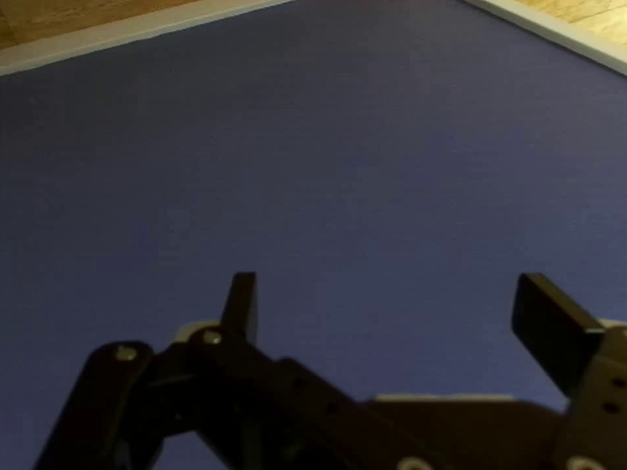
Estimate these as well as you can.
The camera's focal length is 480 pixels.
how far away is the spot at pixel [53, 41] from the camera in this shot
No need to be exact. The spot at pixel [53, 41] sits about 831 mm away.
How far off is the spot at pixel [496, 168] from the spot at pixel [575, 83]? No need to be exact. Estimated: 232 mm.
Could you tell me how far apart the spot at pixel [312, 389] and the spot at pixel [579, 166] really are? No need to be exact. Roughly 512 mm in a straight line.
